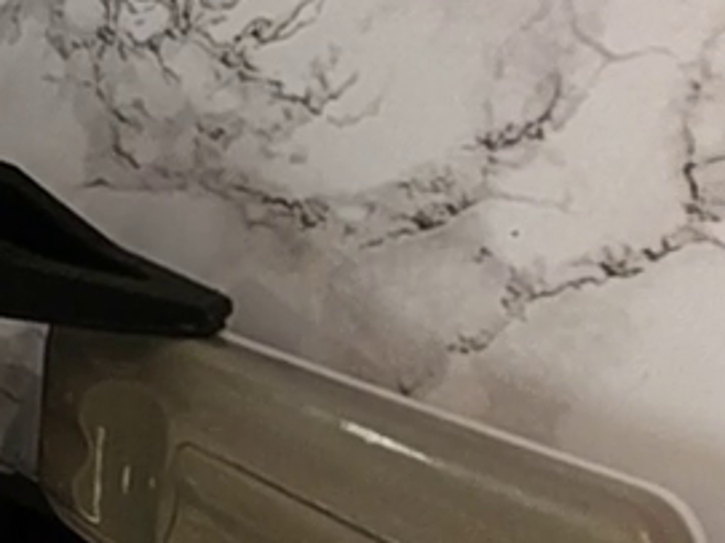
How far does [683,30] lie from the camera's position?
0.145m

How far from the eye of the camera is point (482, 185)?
0.163 metres

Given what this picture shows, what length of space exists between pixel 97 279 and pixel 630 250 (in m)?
0.086

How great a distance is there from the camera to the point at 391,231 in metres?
0.173

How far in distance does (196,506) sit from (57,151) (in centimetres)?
16.9

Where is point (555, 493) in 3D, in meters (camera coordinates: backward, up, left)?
(-0.106, -0.026, -0.023)

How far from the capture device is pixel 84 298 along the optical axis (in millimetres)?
148

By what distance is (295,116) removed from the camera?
0.666 feet

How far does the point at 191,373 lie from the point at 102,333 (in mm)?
25

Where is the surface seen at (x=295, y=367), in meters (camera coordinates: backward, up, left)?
(-0.138, -0.014, 0.010)

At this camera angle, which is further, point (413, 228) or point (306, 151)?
point (306, 151)

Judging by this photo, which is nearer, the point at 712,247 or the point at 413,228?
the point at 712,247

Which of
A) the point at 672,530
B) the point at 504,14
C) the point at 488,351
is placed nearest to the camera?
the point at 672,530

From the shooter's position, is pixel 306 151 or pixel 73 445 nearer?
pixel 73 445

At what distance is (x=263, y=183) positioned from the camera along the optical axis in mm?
202

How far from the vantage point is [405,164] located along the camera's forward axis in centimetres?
17.7

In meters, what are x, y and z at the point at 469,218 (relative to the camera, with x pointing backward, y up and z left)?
(-0.162, 0.009, -0.019)

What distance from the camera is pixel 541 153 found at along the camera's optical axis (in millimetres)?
156

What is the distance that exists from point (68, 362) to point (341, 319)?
0.171ft

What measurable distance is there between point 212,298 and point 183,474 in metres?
0.032

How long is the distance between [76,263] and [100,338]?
0.016 m

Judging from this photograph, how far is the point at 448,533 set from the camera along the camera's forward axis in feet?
0.363

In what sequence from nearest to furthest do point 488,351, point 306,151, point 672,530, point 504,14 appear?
point 672,530 < point 488,351 < point 504,14 < point 306,151
